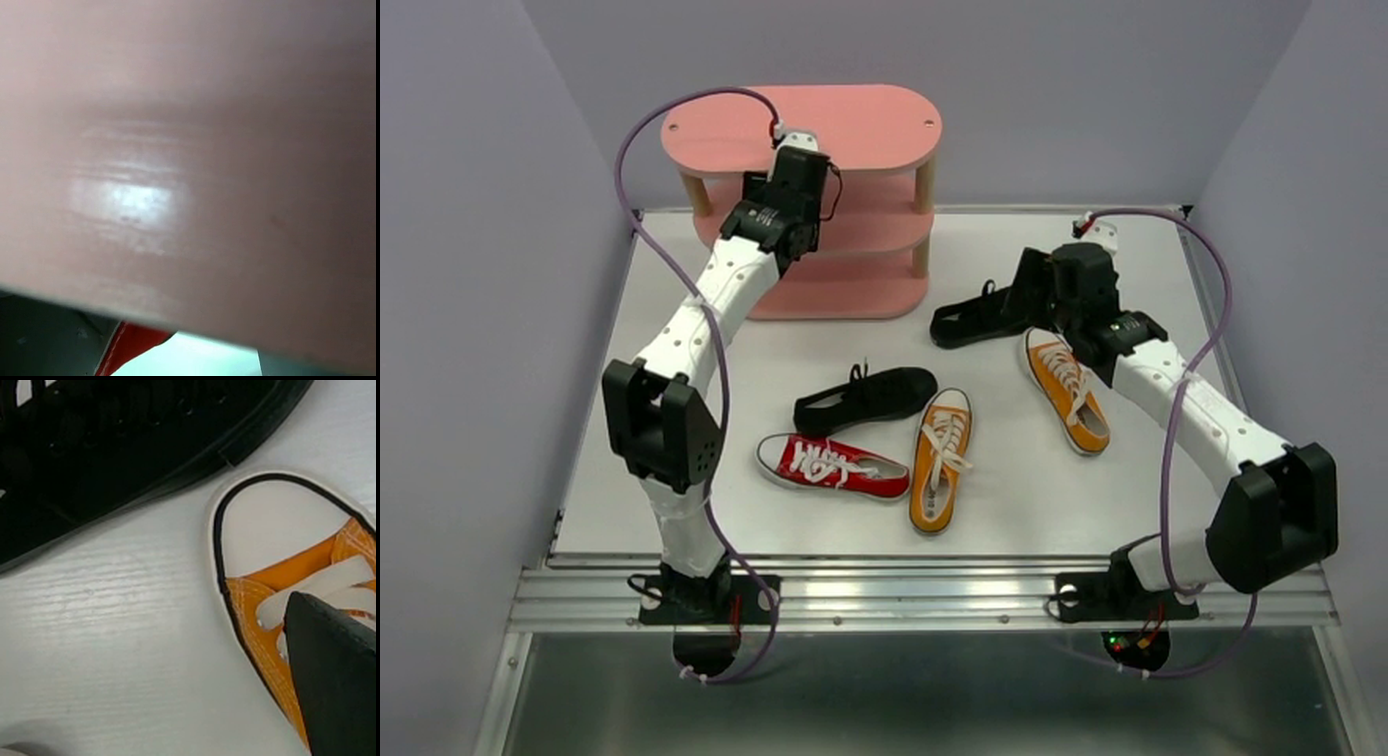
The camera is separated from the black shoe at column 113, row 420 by 27.3 centimeters.
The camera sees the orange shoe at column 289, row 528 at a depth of 27.8 centimeters.
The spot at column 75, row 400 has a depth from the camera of 26.8 centimeters.
